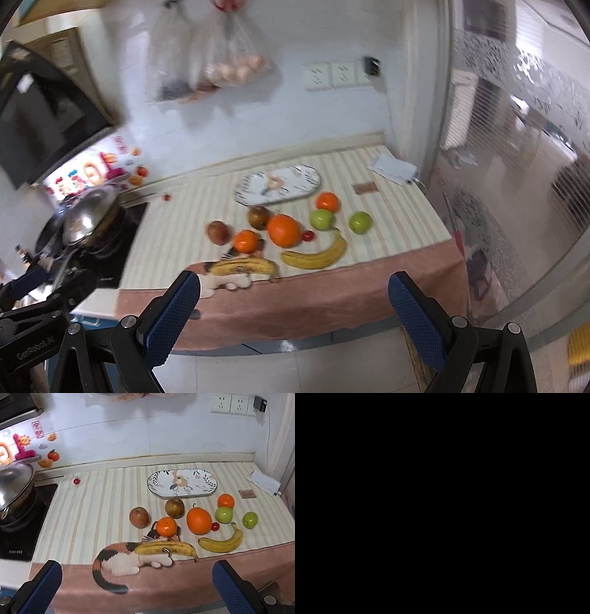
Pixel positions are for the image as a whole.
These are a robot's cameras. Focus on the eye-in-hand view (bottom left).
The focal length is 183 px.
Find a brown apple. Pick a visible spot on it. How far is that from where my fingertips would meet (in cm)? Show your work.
Where the fingertips would meet: pixel (135, 555), depth ≈ 13.1 cm
Brown apple: pixel (138, 517), depth ≈ 57.4 cm
Forward = object depth − fingertip depth = 57.4 − 13.1 = 44.3 cm
Right of the fingertips ≈ 1.1 cm
Down from the fingertips ≈ -0.6 cm
Total distance = √(forward² + right² + down²) = √(44.3² + 1.1² + (-0.6)²) = 44.3 cm
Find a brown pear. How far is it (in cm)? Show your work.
Pixel: (174, 508)
Edge pixels: (164, 509), (184, 507)
Apparent span = √((184 − 164)² + (509 − 507)²) = 20 px
Physical span ≈ 6.7 cm
Depth = focal length × physical span / apparent span = 183 × 6.7 / 20 = 61.3 cm
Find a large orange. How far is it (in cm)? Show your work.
Pixel: (199, 520)
Edge pixels: (195, 534), (202, 508)
Apparent span = √((202 − 195)² + (534 − 508)²) = 27 px
Physical span ≈ 8.4 cm
Depth = focal length × physical span / apparent span = 183 × 8.4 / 27 = 56.9 cm
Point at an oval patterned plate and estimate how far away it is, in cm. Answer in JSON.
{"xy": [206, 487], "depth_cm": 69.3}
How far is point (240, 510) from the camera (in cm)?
60.6
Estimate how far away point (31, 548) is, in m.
0.58
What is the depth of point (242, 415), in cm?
63.9
